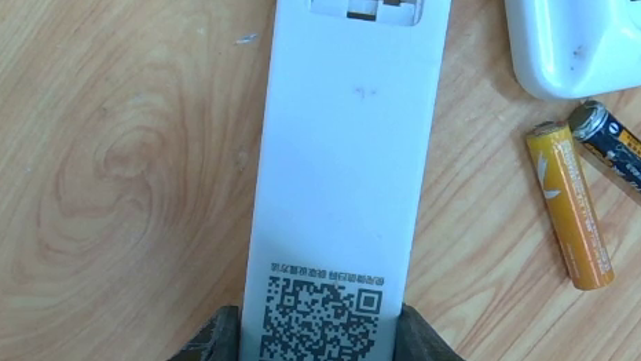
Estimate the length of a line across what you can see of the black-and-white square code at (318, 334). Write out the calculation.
Real size ~ 2.4 cm
Edge pixels: (265, 328), (374, 342)
Size in pixels = sqrt((374 - 265)**2 + (342 - 328)**2) = 110 px
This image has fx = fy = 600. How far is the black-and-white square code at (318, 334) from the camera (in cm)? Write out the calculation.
Distance from the camera = focal length * real size / size in pixels = 600 * 2.4 / 110 = 13.1 cm
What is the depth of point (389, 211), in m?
0.125
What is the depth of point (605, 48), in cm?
12.7
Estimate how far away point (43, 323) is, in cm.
14.9
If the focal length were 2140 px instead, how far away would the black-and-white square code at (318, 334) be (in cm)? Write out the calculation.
Distance from the camera = focal length * real size / size in pixels = 2140 * 2.4 / 110 = 46.7 cm
